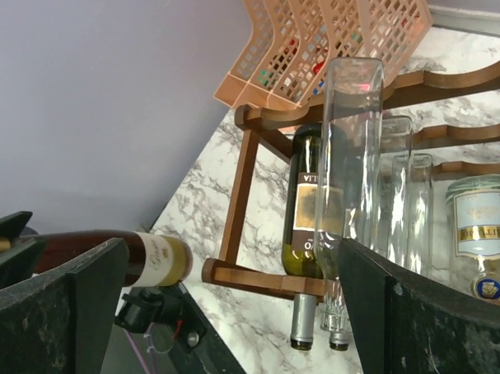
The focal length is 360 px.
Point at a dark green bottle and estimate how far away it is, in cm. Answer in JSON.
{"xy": [301, 265], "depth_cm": 44.3}
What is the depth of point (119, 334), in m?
0.897
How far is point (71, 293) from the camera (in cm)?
10.0
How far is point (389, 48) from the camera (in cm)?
61.8
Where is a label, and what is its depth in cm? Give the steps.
Position in the image: (487, 240)
Edge pixels: (486, 189), (489, 259)
Apparent size = sqrt((489 - 486)^2 + (259 - 189)^2) = 70 px
True size ≈ 8.4 cm
Distance = focal length * true size / apparent size = 360 * 8.4 / 70 = 43.2 cm
